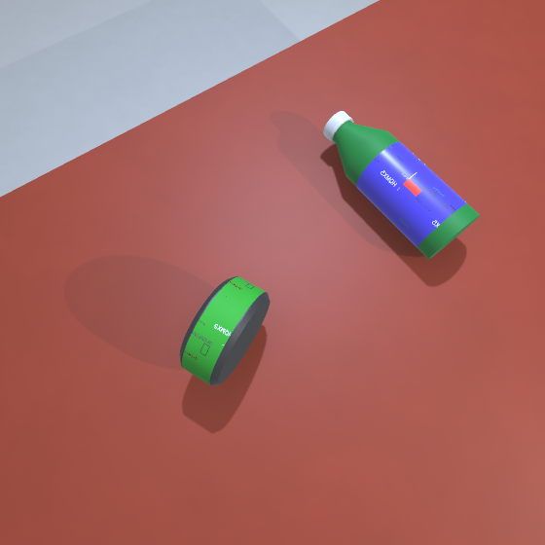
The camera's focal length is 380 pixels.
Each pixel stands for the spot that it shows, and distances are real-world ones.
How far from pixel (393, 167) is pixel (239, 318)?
20.1 centimeters
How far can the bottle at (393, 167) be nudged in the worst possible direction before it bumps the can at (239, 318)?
14.3 centimeters
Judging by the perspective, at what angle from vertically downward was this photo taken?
20°
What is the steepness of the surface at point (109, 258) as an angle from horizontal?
0°
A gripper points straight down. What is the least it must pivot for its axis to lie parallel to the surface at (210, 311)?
89°
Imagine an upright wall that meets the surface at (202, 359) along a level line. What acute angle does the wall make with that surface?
45°
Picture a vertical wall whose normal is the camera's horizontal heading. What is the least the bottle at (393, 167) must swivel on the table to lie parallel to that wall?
52°
